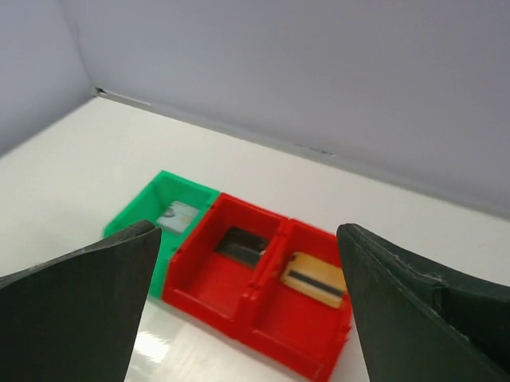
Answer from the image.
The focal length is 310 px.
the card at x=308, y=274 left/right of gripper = right
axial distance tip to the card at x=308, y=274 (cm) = 12.3
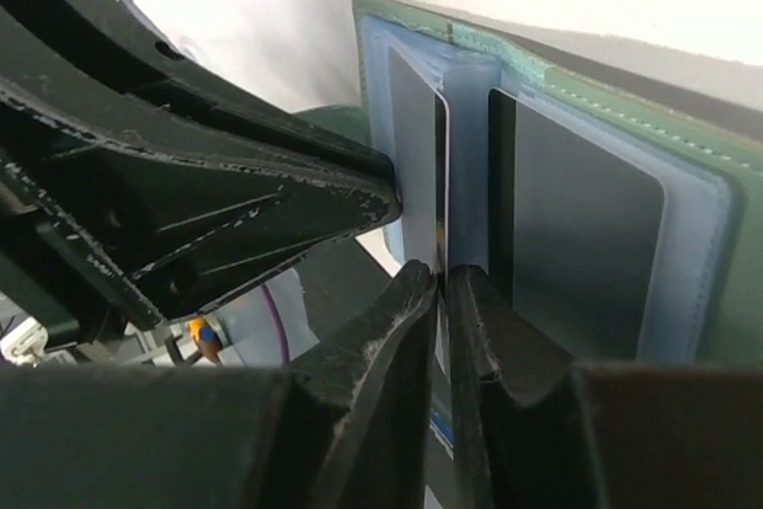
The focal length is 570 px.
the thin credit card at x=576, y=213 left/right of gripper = right
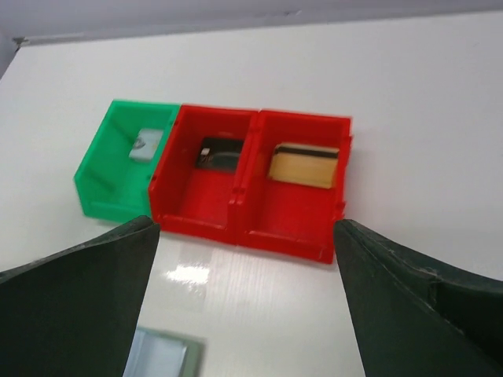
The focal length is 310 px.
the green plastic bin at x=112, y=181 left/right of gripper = left
